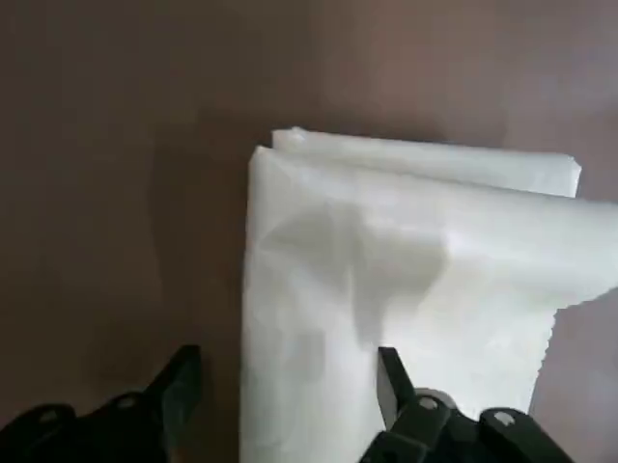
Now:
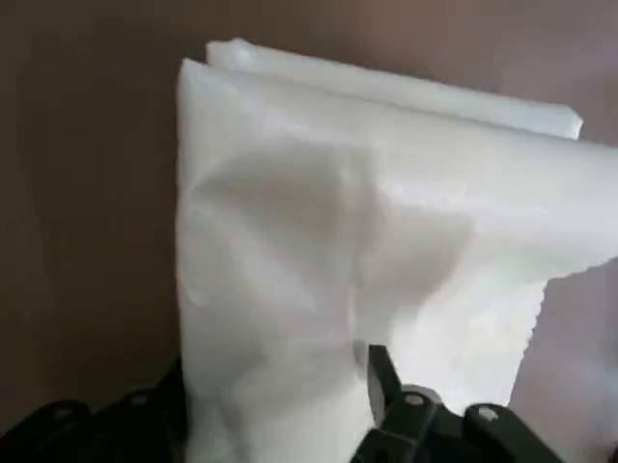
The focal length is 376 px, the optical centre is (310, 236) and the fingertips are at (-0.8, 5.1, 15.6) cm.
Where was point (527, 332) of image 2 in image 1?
[541, 353]
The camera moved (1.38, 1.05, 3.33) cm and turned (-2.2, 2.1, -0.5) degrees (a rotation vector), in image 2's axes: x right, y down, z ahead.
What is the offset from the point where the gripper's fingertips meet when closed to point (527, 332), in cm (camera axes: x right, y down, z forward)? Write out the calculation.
In image 1: (541, 353)
Lens distortion: small, but the point shifts too little to triangulate reliably
Estimated depth ≈ 19.1 cm
Right of the camera ≈ 11.2 cm
Down from the camera ≈ 4.9 cm
From the fingertips = (right, down, depth) − fingertips = (11.2, 4.9, 19.1) − (-0.8, 5.1, 15.6) = (12.0, -0.2, 3.5) cm
Between the fingers? no
